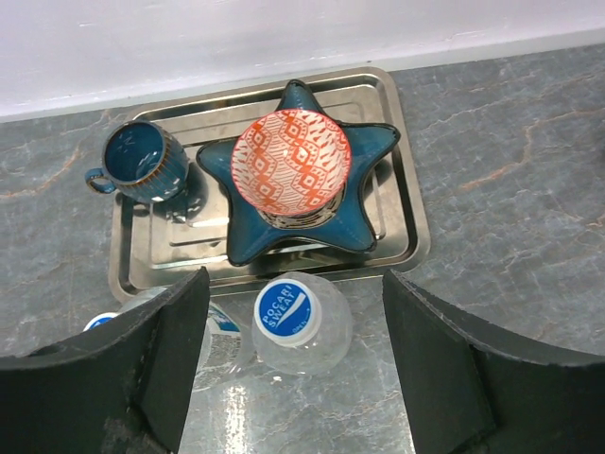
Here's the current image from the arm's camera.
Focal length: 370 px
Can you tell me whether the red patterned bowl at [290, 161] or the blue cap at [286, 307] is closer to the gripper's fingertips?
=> The blue cap
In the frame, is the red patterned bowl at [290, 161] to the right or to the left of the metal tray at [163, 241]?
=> Right
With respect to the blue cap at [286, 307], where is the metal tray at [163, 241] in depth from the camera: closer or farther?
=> Farther
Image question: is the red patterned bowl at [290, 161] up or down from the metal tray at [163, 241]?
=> Up
